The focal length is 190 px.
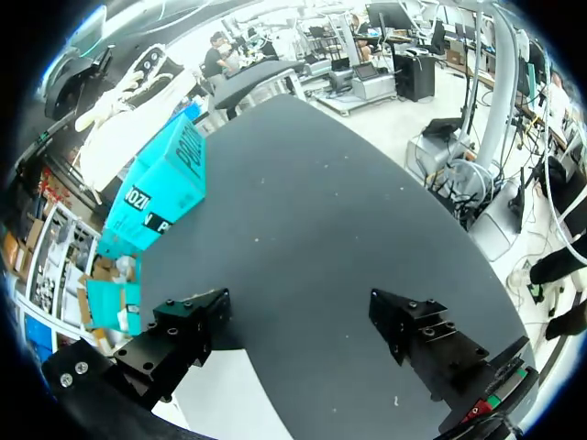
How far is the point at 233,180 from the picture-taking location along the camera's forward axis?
0.431 meters

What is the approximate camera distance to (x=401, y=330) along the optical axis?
67 millimetres

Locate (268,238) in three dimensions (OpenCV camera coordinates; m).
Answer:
(-0.050, 0.021, 0.312)

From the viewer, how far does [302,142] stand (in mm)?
416

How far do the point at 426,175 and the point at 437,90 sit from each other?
6.451 feet

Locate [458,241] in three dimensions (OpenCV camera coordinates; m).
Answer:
(0.220, 0.022, 0.202)

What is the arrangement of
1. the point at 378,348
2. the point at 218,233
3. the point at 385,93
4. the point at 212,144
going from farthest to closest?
the point at 385,93 > the point at 212,144 > the point at 218,233 > the point at 378,348

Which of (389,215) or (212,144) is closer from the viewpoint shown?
(389,215)

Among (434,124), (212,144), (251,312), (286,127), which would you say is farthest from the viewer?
(434,124)

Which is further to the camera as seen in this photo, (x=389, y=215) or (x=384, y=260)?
(x=389, y=215)

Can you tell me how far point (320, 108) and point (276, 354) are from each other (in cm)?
225.9

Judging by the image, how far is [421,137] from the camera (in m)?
0.841

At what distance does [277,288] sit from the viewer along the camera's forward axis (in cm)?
26.4

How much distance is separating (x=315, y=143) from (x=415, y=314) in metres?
0.400

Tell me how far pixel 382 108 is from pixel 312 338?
2.100 meters

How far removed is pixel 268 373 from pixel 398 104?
2.284 meters

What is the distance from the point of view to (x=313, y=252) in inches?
10.77

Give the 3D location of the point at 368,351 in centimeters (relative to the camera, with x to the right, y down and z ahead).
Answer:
(8.1, 14.7, 18.2)

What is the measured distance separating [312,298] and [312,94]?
253.8 cm

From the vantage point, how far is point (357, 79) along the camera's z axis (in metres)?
1.484

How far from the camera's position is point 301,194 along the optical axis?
33.5cm

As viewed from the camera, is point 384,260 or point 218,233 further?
point 218,233

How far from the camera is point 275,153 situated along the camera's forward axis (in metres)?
0.428
